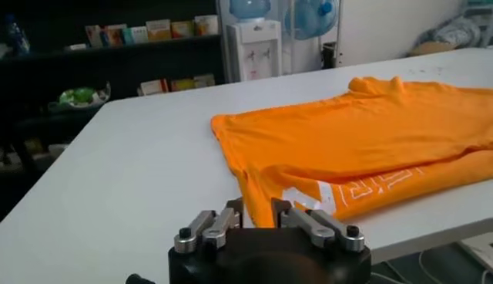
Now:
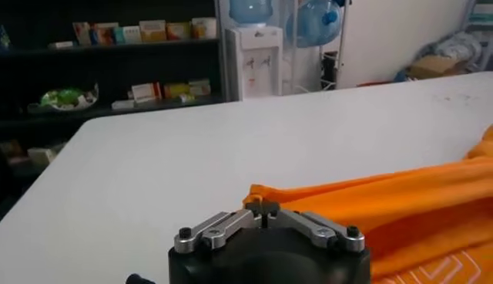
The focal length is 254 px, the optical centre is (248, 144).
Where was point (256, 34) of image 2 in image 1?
[255, 28]
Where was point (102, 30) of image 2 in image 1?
[112, 32]
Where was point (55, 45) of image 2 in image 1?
[70, 47]
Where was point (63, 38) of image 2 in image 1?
[77, 41]
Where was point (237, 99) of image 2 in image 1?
hidden
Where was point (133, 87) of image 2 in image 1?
[142, 84]
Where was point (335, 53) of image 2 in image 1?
[333, 44]
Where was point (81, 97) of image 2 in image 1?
[95, 95]
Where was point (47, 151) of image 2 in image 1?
[65, 147]
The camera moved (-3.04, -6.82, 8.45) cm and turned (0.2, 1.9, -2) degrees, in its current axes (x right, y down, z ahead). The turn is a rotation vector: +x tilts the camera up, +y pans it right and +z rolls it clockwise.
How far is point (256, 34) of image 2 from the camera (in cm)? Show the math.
In image 1: (255, 28)
Lens distortion: small
With the camera's turn undone = (255, 28) rotated by (-0.2, -1.9, 2) degrees = (251, 29)
Shift in x = 251 − 256 = -5 px, too small to triangulate
Depth by eye ≈ 146.6 cm
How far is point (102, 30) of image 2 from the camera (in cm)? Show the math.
In image 1: (112, 32)
Lens distortion: small
With the camera's turn undone = (112, 32) rotated by (-0.2, -1.9, 2) degrees = (105, 26)
Shift in y = 26 − 30 = -4 px, too small to triangulate
Depth by eye ≈ 153.9 cm
